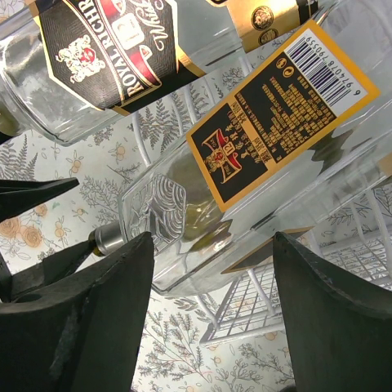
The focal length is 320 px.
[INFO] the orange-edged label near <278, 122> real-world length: 7 cm
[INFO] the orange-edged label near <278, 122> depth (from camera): 13 cm
